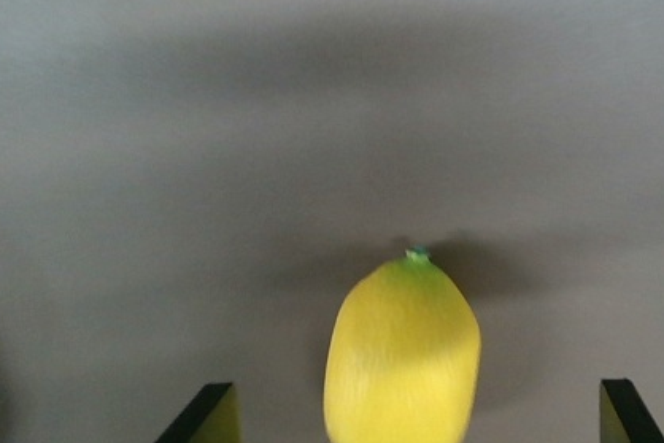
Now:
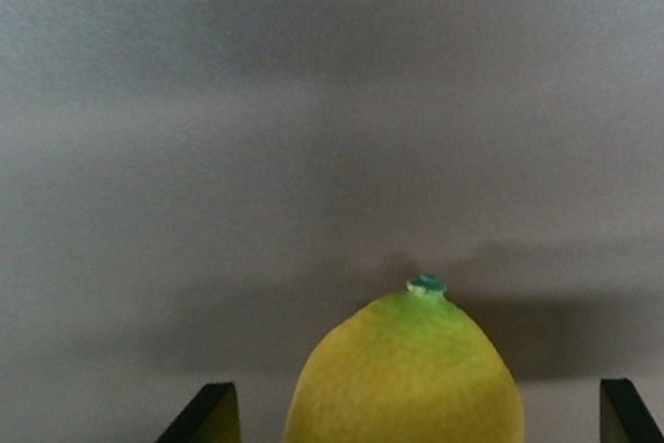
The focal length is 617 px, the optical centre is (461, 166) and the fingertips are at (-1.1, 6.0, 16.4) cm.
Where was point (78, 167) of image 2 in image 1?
[159, 170]
